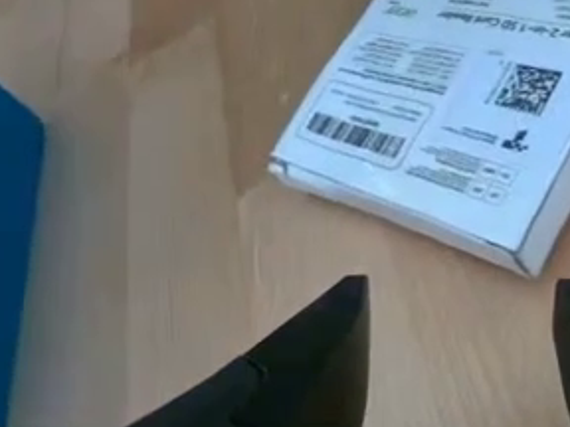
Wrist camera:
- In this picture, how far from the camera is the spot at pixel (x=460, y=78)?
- 0.164 m
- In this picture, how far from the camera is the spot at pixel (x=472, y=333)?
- 0.143 m
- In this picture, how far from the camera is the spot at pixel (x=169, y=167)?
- 0.245 m
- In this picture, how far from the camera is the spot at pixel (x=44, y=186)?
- 0.294 m
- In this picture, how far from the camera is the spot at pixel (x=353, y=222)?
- 0.179 m
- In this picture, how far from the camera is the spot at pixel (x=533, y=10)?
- 0.159 m
